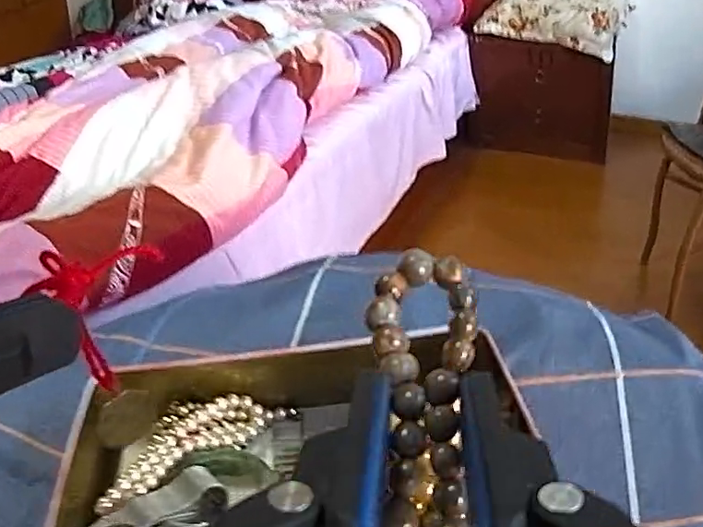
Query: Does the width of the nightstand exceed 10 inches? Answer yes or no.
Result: yes
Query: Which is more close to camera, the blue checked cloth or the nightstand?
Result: the blue checked cloth
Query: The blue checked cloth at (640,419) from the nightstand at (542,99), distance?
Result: approximately 73.4 inches
